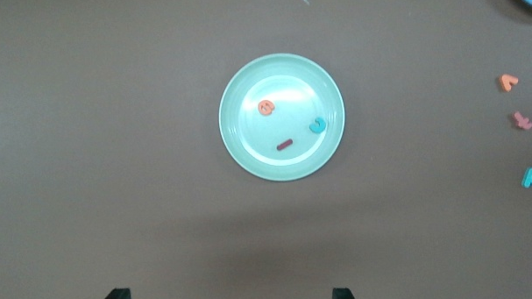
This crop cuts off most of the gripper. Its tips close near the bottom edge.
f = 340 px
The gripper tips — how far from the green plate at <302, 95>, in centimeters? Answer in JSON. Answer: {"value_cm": 43.3}
